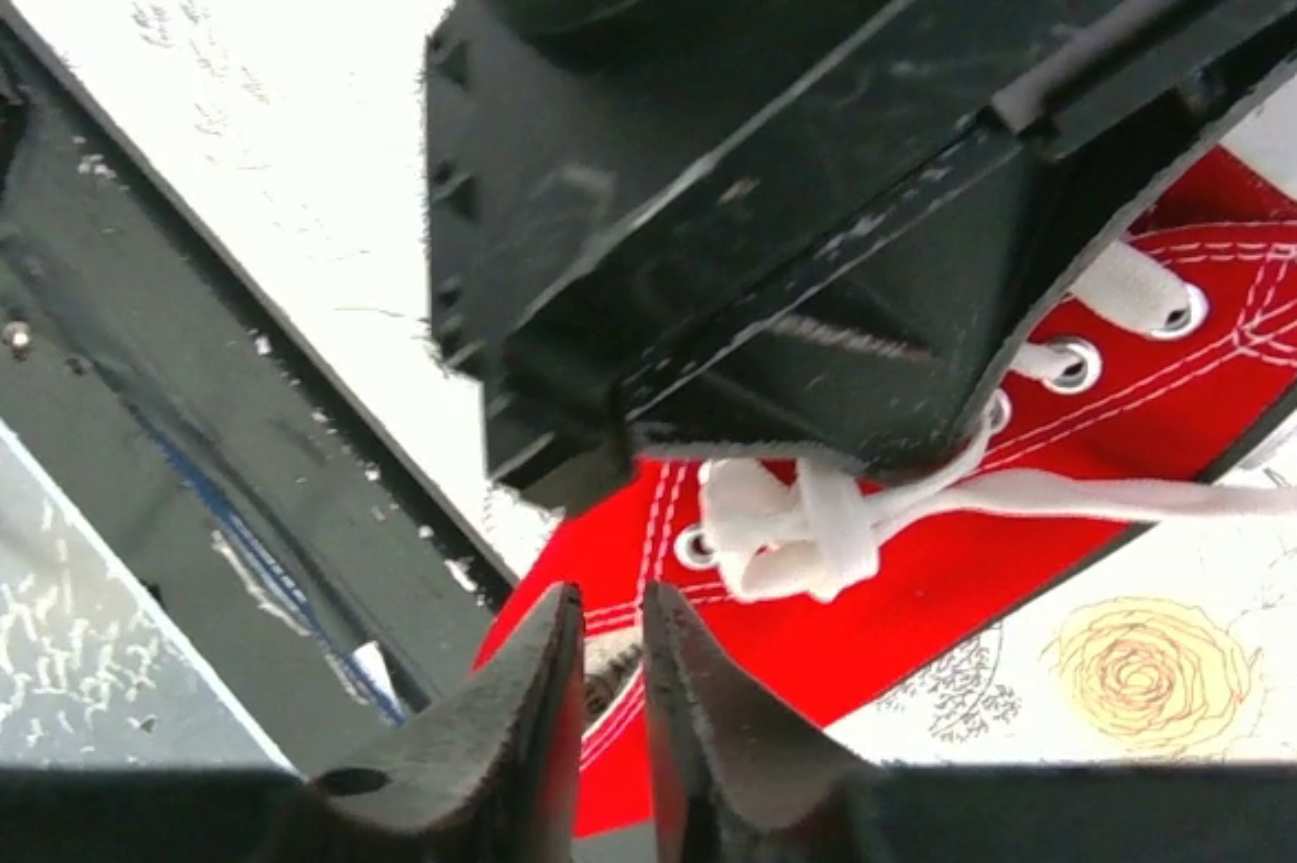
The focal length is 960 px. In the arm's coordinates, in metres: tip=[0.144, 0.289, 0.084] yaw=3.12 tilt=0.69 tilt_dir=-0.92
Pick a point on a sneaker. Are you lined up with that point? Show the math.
Sneaker: at (1291, 249)
Going straight down, the gripper lands at: (690, 526)
Error right in the picture ≈ 0.084 m
Error up in the picture ≈ 0.053 m
Picture right, in the arm's axes = (cos(yaw), sin(yaw)) = (cos(3.12), sin(3.12)) = (-1.000, 0.022)
Picture up, in the arm's axes = (-sin(yaw), cos(yaw)) = (-0.022, -1.000)
Move = error right × picture right + error up × picture up = 0.084 × (-1.000, 0.022) + 0.053 × (-0.022, -1.000) = (-0.085, -0.051) m
New position = tip + move = (0.144, 0.289) + (-0.085, -0.051) = (0.059, 0.238) m
Distance to move = √((-0.085)² + (-0.051)²) = 0.099 m
Lined up (within 0.02 m)? 0.099 ≥ 0.02, so no
